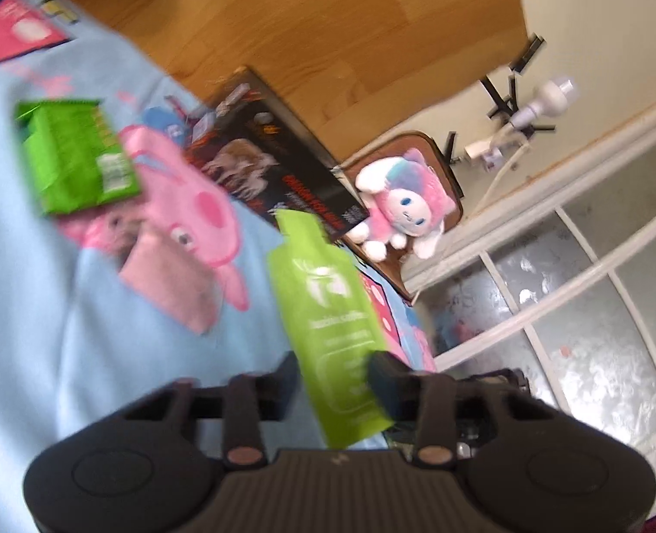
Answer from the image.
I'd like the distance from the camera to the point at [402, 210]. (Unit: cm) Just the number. 54.5
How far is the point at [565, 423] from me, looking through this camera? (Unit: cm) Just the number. 5.6
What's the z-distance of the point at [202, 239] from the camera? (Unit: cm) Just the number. 21.3
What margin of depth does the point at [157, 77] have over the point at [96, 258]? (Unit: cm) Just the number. 14.7
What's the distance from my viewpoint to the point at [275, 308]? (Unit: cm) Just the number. 24.7
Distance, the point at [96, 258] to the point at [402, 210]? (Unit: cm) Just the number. 49.1
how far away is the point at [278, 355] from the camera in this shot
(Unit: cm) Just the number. 21.7
